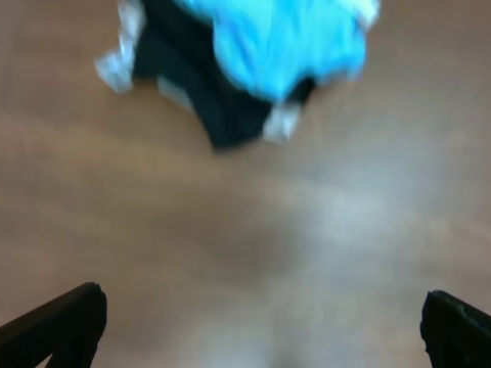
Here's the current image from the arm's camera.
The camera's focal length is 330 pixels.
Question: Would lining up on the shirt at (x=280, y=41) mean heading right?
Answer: yes

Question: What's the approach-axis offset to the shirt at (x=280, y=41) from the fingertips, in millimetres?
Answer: about 291 mm

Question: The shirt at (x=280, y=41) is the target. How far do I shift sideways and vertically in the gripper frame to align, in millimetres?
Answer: 15 mm right and 56 mm up

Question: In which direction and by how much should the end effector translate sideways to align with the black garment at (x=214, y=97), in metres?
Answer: 0.06 m left

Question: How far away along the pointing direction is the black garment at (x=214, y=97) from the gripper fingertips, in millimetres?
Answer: about 307 mm

